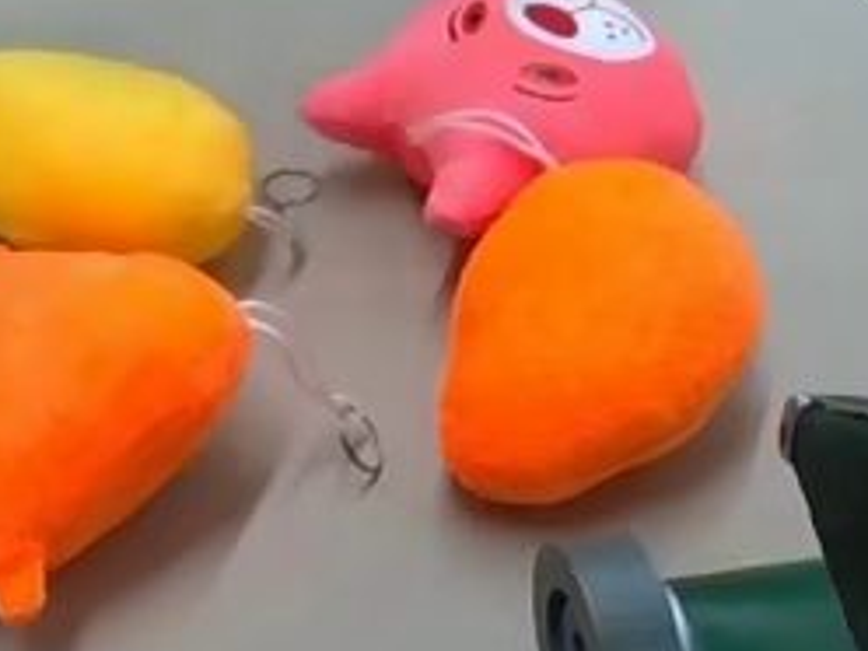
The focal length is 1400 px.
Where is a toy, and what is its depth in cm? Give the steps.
Pixel: (509, 82)
Opposite edges: (350, 146), (671, 46)
Size in pixels = √((671 − 350)² + (146 − 46)²) = 336 px
Actual size ≈ 9.2 cm
Distance = focal length × actual size ÷ size in pixels = 1400 × 9.2 ÷ 336 = 38.3 cm
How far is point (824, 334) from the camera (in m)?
0.352
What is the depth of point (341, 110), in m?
0.384
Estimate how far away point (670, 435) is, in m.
0.303
